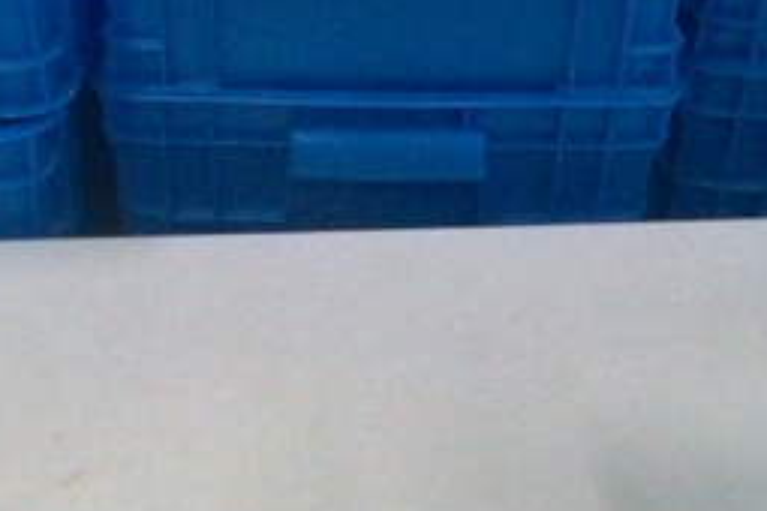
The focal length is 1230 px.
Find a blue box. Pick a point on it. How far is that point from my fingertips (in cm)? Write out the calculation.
Where the fingertips would meet: pixel (443, 493), depth ≈ 10.0 cm
Blue box: pixel (293, 157), depth ≈ 64.6 cm
Forward = object depth − fingertip depth = 64.6 − 10.0 = 54.6 cm
Right of the fingertips ≈ -3.2 cm
Down from the fingertips ≈ -5.5 cm
Total distance = √(forward² + right² + down²) = √(54.6² + (-3.2)² + (-5.5)²) = 55.0 cm
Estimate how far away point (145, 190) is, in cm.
67.5
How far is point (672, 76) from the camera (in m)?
0.65
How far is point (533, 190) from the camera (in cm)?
67.2
